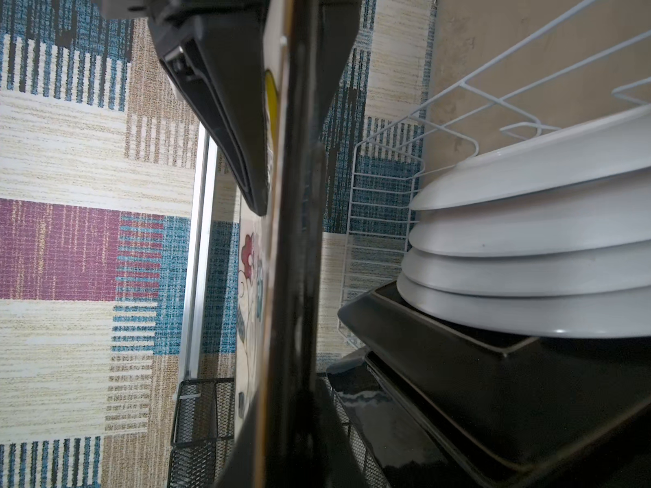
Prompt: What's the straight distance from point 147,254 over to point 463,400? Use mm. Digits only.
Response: 442

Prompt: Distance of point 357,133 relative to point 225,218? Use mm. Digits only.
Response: 285

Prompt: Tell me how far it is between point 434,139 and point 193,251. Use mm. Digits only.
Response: 435

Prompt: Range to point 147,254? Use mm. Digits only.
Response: 407

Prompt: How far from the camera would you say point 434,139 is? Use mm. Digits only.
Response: 493

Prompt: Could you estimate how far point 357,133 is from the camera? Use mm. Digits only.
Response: 518

